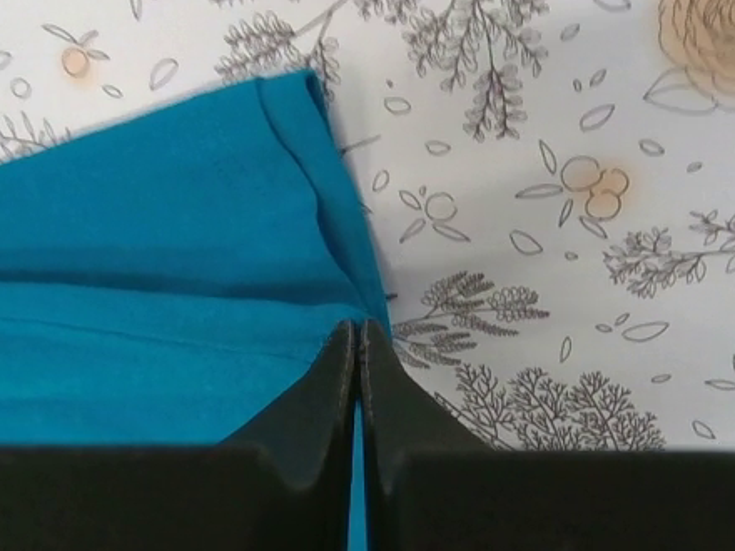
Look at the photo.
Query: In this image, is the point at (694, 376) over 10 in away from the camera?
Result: no
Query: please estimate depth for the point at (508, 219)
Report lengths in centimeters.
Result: Estimated at 17.2 cm.
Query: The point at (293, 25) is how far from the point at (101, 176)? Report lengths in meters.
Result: Somewhere around 0.076 m.
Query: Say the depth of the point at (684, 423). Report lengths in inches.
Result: I'd estimate 7.0 in.
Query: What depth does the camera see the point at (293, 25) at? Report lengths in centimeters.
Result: Looks like 17.1 cm.
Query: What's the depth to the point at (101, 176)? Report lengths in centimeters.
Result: That's 19.7 cm.
